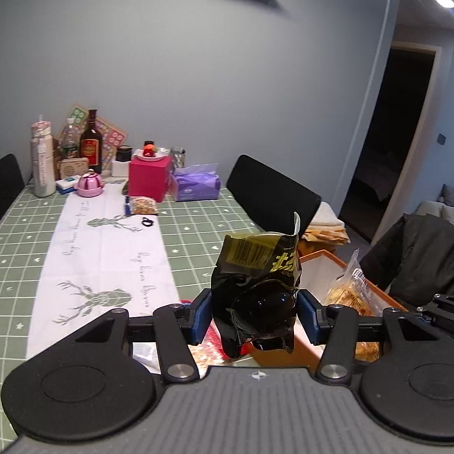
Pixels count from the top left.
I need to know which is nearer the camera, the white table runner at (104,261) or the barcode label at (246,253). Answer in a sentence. When the white table runner at (104,261) and the barcode label at (246,253) are compared by distance to the camera, the closer is the barcode label.
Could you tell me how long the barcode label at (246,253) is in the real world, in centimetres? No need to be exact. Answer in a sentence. Lengthwise, the barcode label at (246,253) comes in at around 2 cm.
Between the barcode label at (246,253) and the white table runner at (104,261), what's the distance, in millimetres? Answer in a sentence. Measured point to point, the barcode label at (246,253) and the white table runner at (104,261) are 488 mm apart.
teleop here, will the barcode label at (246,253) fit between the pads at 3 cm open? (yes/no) yes
